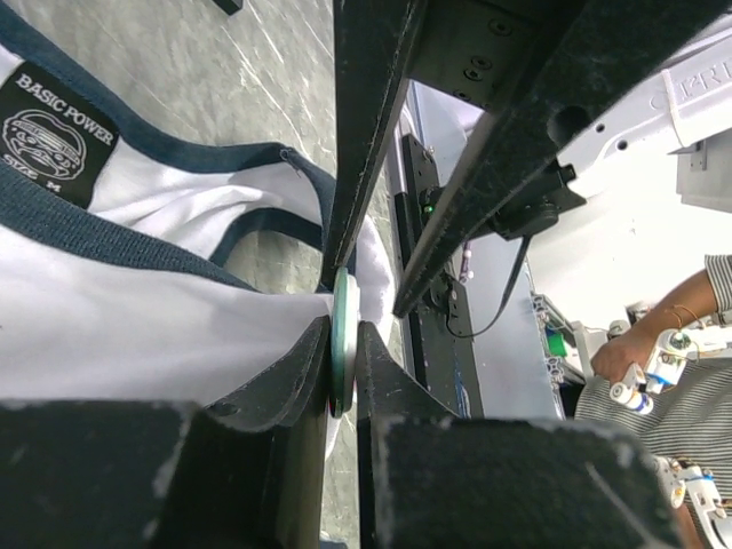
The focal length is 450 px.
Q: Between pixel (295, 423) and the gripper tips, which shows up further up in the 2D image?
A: the gripper tips
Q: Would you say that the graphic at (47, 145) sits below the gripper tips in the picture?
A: no
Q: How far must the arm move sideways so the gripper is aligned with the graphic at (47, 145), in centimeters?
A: left 11.0 centimeters
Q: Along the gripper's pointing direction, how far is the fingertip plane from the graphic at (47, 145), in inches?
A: 2.2 inches
